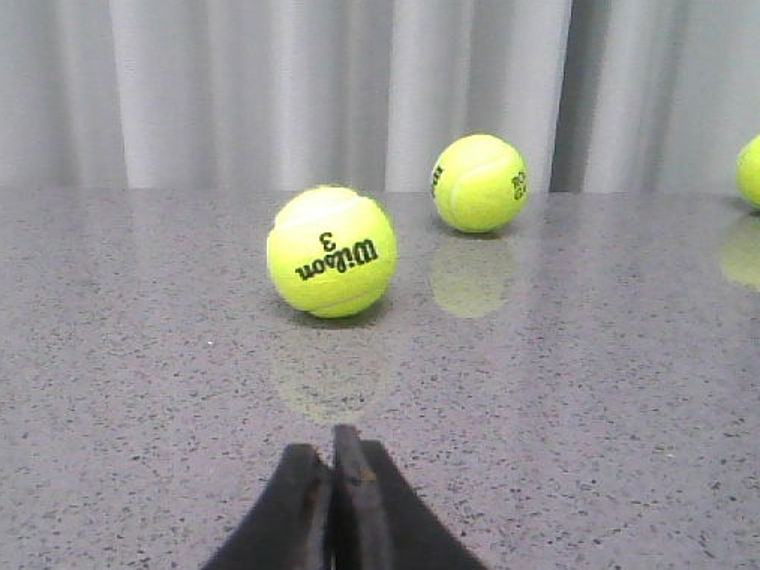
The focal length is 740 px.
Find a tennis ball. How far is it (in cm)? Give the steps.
Position in the image: (480, 183)
Opposite edges: (479, 135), (479, 231)
Size in pixels = 231 − 135 = 96 px
Physical size ≈ 6.2 cm
Distance = focal length × physical size / size in pixels = 740 × 6.2 / 96 = 47.8 cm
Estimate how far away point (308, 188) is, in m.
0.621
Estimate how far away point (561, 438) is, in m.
0.280
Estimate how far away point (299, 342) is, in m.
0.354
